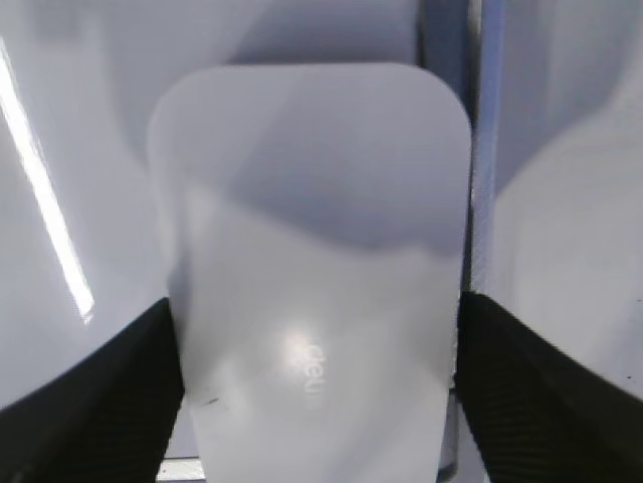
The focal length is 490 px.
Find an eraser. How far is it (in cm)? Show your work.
Position in the image: (312, 253)
Opposite edges: (172, 273), (460, 273)
Size in the image = 460 - 172 = 288 px
Physical size ≈ 6.1 cm
Depth = focal length · physical size / size in the image = 490 · 6.1 / 288 = 10.4 cm
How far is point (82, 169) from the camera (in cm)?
13.8
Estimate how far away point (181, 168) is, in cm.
9.6
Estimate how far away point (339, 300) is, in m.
0.105
